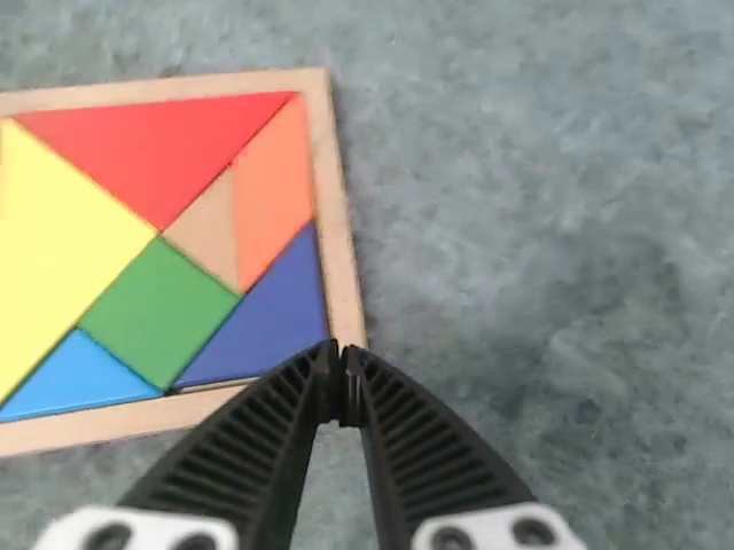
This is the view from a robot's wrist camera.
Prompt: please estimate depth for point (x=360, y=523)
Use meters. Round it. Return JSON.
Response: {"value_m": 0.16}

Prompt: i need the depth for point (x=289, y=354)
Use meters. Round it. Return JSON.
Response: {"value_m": 0.16}

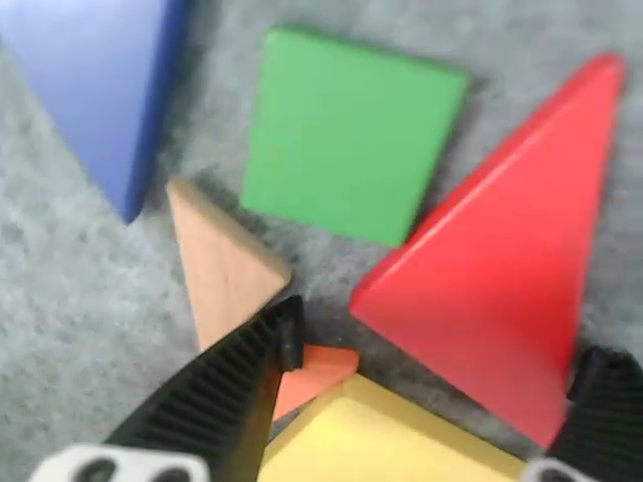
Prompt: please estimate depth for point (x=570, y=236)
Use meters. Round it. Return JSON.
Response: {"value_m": 0.09}

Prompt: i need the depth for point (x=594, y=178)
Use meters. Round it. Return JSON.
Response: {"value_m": 0.08}

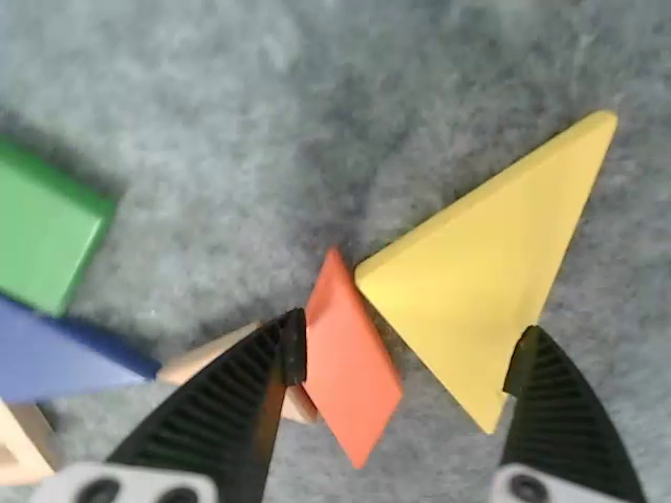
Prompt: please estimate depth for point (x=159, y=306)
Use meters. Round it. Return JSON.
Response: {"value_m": 0.14}

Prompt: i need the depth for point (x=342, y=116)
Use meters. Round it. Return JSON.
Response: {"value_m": 0.11}

